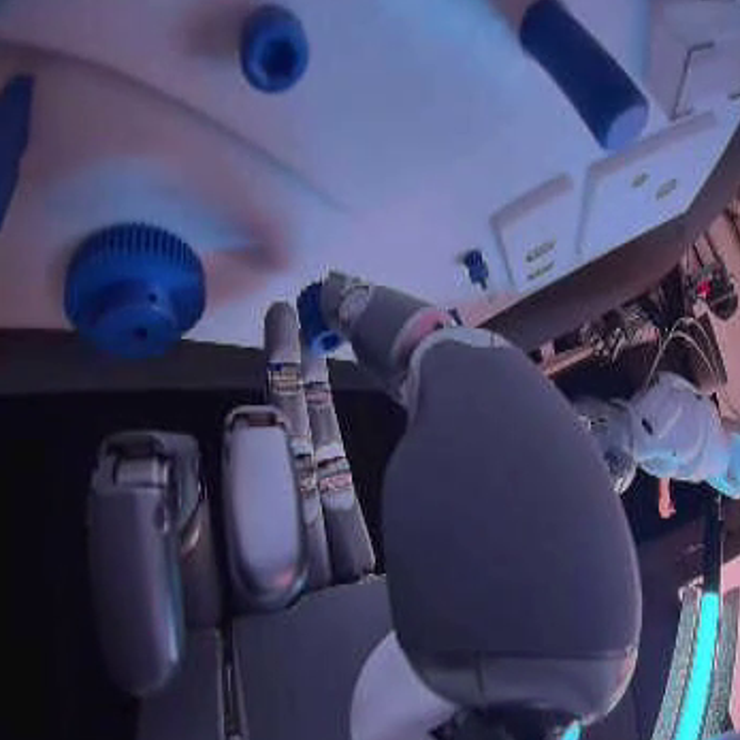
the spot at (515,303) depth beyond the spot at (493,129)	0.20 meters
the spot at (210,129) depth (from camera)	0.07 meters
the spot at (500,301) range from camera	0.28 meters
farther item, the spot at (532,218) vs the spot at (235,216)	The spot at (532,218)
